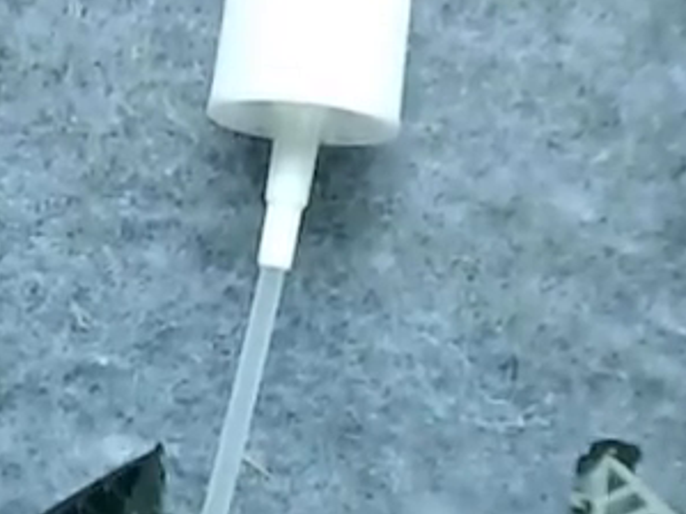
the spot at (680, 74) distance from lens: 14 cm.
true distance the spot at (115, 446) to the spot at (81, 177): 4 cm.
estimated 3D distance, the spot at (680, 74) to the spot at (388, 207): 4 cm.
